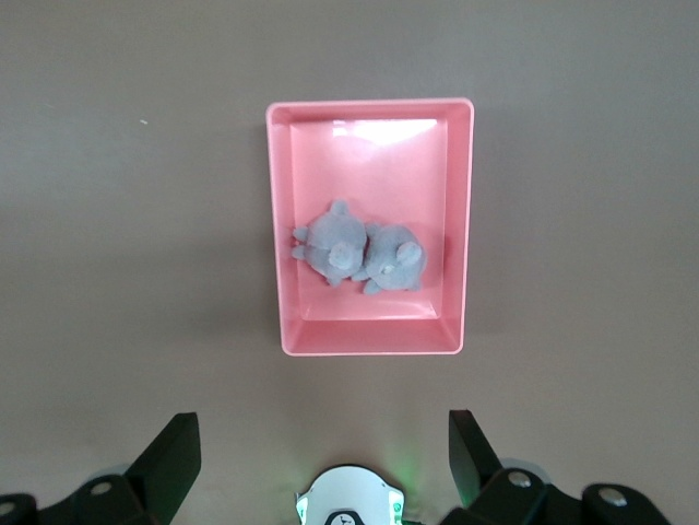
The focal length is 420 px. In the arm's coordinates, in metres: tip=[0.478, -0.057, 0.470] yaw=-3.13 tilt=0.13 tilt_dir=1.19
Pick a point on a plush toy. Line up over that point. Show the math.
Plush toy: at (333, 240)
Where the gripper would land: (356, 235)
Error right in the image ≈ -0.029 m
Error up in the image ≈ -0.005 m
Image right, in the arm's axes = (cos(yaw), sin(yaw)) = (cos(-3.13), sin(-3.13)) = (-1.000, -0.012)
Image up, in the arm's axes = (-sin(yaw), cos(yaw)) = (0.012, -1.000)
Move = error right × image right + error up × image up = -0.029 × (-1.000, -0.012) + (-0.005) × (0.012, -1.000) = (0.029, 0.005) m
Goal = tip + move = (0.478, -0.057) + (0.029, 0.005) = (0.507, -0.052) m
Length of the move = √(0.029² + 0.005²) = 0.029 m
Lined up to begin with (within 0.02 m)? 0.029 ≥ 0.02, so no
